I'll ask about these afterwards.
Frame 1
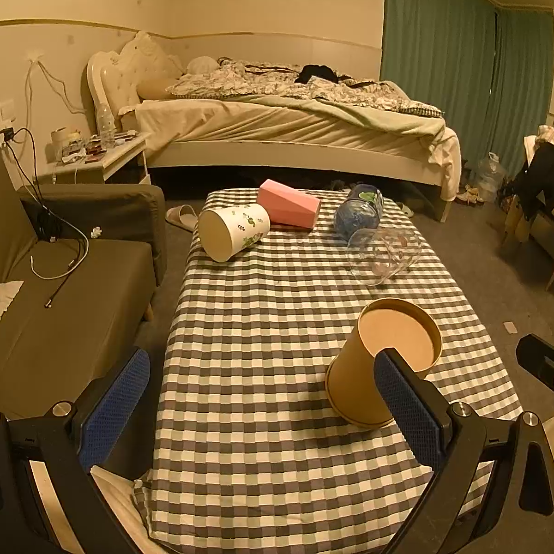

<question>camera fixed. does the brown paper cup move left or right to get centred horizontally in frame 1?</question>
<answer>Left.</answer>
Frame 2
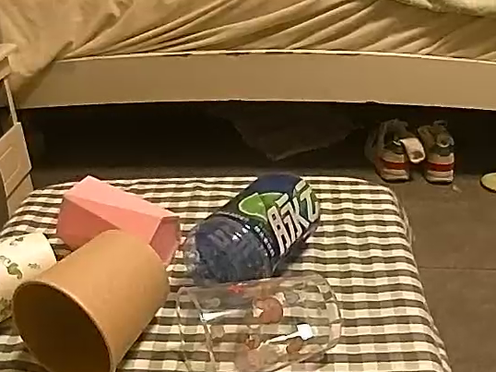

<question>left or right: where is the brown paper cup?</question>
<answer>Left.</answer>
